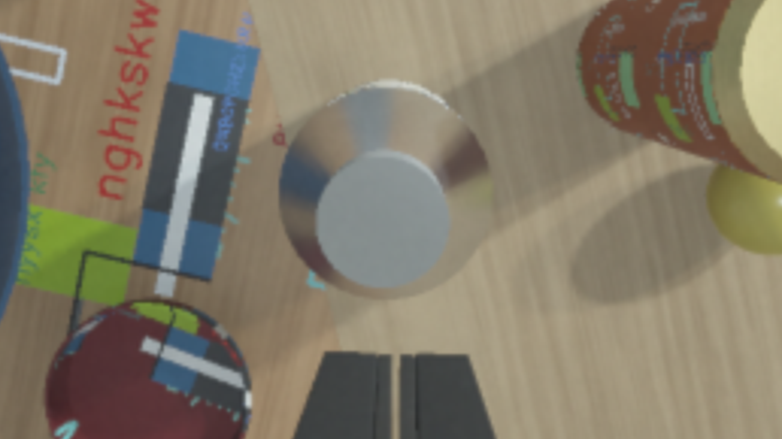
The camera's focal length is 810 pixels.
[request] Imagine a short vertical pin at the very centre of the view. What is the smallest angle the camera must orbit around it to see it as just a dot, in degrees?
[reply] 12 deg
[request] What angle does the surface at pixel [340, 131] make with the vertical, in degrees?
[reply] 34 deg
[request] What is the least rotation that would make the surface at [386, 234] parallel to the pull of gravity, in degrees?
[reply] 90 deg
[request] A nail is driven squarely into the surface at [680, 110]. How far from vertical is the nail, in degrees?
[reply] 90 deg
